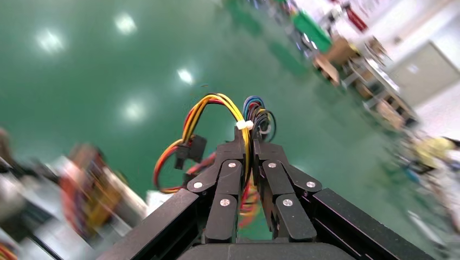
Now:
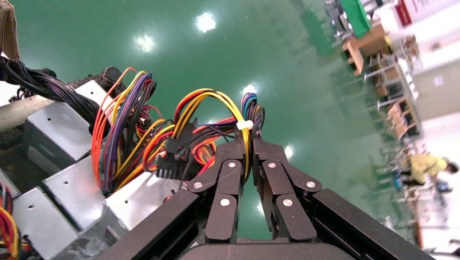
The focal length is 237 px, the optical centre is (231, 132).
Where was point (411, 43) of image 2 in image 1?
[374, 44]
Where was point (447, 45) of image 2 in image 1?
[407, 36]
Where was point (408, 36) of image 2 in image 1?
[369, 38]
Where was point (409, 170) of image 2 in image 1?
[417, 159]
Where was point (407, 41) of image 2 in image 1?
[369, 43]
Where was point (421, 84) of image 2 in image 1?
[398, 76]
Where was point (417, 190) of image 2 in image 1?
[436, 177]
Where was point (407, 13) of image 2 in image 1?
[360, 20]
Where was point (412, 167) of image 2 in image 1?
[419, 155]
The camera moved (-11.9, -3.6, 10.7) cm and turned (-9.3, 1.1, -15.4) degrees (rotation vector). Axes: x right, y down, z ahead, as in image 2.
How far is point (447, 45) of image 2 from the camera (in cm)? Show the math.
Match in image 1: (407, 36)
Lens distortion: small
Corrected for the turn = (407, 36) rotated by (9.3, -1.1, 15.4) degrees = (436, 44)
Disparity in x = 436 - 447 = -11 px
Pixels from centre = 436 - 231 = 205 px
Depth = (focal length × move right - pixels from centre × move ahead) / disparity = (237 × (-11.9) - 205 × 10.7) / (-11) = (-2820.3 - 2193.5) / (-11) = -5013.8 / (-11) = 455.8 cm
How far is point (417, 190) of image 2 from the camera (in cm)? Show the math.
Match in image 1: (436, 177)
Lens distortion: small
Corrected for the turn = (436, 177) rotated by (9.3, -1.1, 15.4) degrees = (408, 187)
Disparity in x = 408 - 417 = -9 px, too small to triangulate
Estimated depth ≈ 497.2 cm
